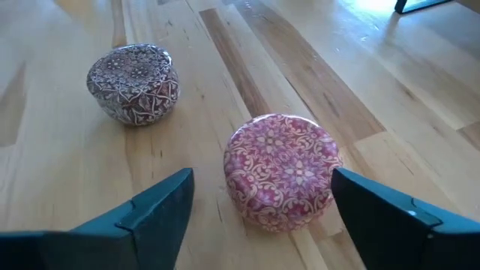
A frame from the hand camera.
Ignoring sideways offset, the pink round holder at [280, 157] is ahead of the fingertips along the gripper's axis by 2.1 centimeters.
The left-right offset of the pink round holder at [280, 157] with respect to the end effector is 0.8 centimeters right.
